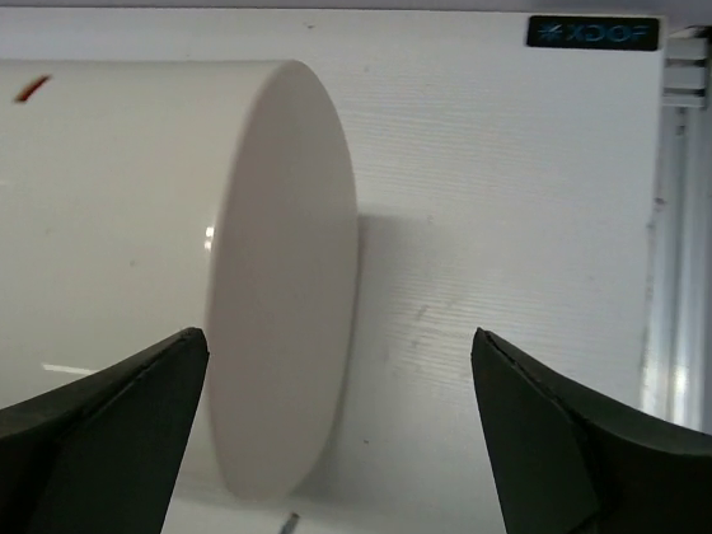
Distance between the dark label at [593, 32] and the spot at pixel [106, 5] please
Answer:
51.2 cm
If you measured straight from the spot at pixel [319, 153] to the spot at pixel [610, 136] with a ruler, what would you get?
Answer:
26.5 cm
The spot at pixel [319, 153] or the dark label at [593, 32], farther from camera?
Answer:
the dark label at [593, 32]
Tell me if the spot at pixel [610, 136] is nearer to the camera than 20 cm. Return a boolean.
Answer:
false
